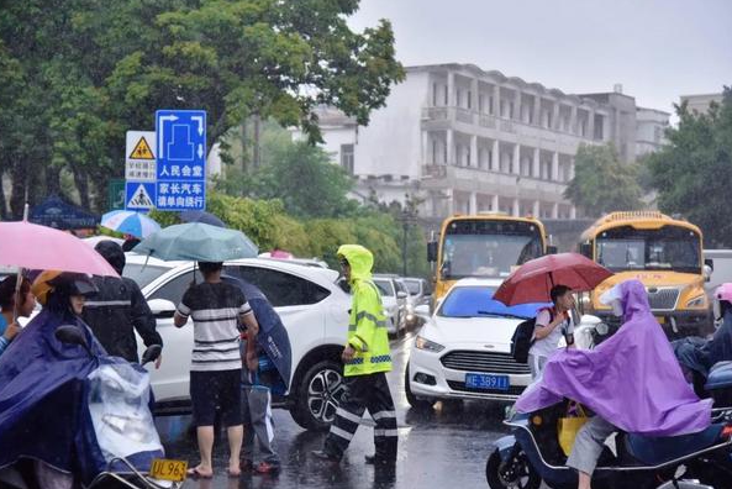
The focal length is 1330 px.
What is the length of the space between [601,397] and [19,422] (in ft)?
12.9

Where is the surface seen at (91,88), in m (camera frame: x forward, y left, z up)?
(35.42, 7.33, 4.17)

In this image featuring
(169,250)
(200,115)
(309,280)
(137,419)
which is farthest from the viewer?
(200,115)

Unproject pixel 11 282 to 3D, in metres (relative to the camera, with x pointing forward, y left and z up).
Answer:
(8.85, 2.37, -0.25)

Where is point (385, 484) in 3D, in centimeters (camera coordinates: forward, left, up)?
(1084, -16, -196)

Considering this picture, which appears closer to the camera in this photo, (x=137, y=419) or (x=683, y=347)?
(x=137, y=419)

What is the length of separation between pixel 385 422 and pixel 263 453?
44.6 inches

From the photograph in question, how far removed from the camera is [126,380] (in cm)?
688

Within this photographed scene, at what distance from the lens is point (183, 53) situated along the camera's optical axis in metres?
35.1

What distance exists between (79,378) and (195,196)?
580 inches

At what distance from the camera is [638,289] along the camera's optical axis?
881 cm

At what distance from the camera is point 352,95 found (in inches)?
1466

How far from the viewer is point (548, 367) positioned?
9.03 m

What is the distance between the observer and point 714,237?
6285 centimetres

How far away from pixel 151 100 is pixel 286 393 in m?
25.8

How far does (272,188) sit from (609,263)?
89.4ft

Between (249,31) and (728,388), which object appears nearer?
(728,388)

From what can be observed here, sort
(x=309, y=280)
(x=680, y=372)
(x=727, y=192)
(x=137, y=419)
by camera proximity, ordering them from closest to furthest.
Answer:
(x=137, y=419), (x=680, y=372), (x=309, y=280), (x=727, y=192)

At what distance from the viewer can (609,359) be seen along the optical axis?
8.70 m

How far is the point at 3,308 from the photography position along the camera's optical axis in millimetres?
8812

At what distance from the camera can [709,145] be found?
203 ft

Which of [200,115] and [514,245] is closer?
[200,115]

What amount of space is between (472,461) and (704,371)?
2973 millimetres
